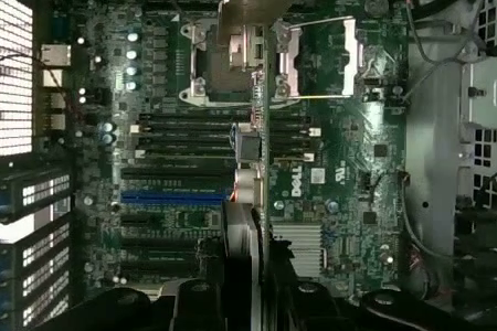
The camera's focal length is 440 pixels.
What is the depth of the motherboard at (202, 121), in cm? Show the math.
True size ≈ 29.9 cm
Edge pixels: (49, 120), (404, 123)
Apparent size = sqrt((404 - 49)^2 + (123 - 120)^2) = 355 px
Distance from the camera = focal length * true size / apparent size = 440 * 29.9 / 355 = 37.1 cm
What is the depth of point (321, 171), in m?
0.371
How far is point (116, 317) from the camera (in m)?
0.093
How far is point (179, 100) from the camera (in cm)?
37.3
